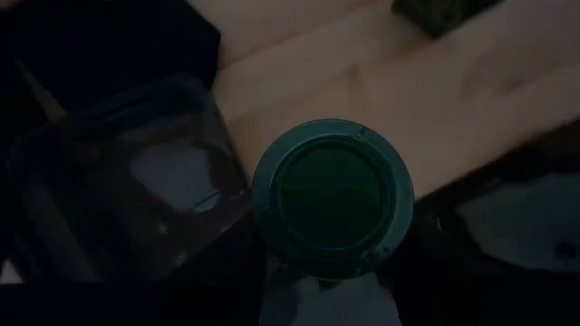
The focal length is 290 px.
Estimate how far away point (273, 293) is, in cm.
29.5
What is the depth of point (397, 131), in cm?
29.7
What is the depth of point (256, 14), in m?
0.274
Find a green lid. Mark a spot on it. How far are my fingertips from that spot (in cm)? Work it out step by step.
Where the fingertips would meet: pixel (319, 216), depth ≈ 11.0 cm
Green lid: pixel (333, 198), depth ≈ 8.1 cm
Ahead = object depth - fingertip depth = 8.1 - 11.0 = -2.9 cm
Right of the fingertips ≈ 0.1 cm
Down from the fingertips ≈ -1.0 cm
Distance = √(ahead² + right² + down²) = √((-2.9)² + 0.1² + (-1.0)²) = 3.1 cm
